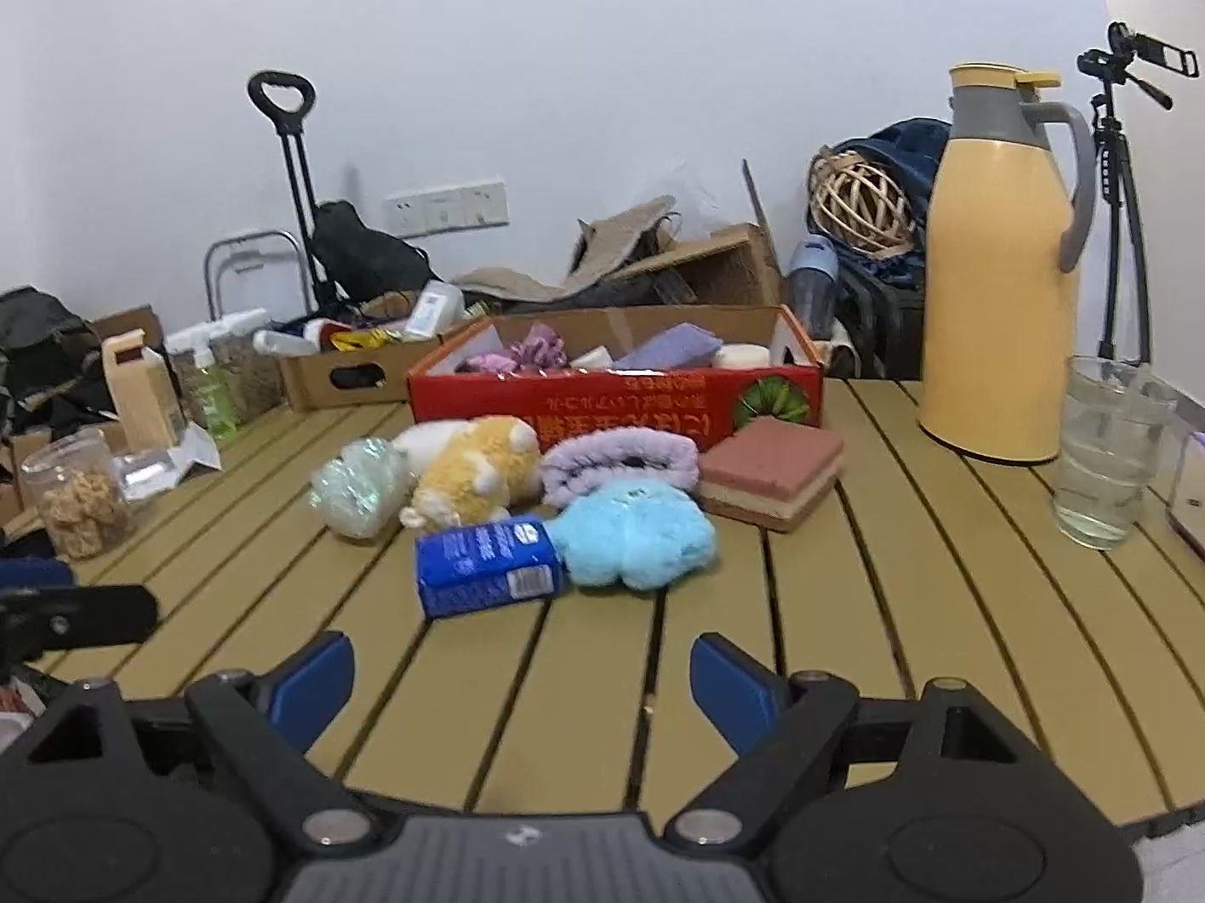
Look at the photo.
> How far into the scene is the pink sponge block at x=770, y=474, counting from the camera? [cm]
36 centimeters, roughly.
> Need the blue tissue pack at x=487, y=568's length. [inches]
I'd say 3 inches.
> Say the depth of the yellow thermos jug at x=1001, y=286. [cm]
It's 34 centimeters away.
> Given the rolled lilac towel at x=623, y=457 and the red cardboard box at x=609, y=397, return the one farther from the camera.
The red cardboard box lies farther out.
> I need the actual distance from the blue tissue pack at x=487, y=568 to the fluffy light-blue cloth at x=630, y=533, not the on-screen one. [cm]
The distance is about 8 centimeters.
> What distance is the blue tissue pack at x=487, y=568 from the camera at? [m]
It's roughly 0.32 meters from the lens.
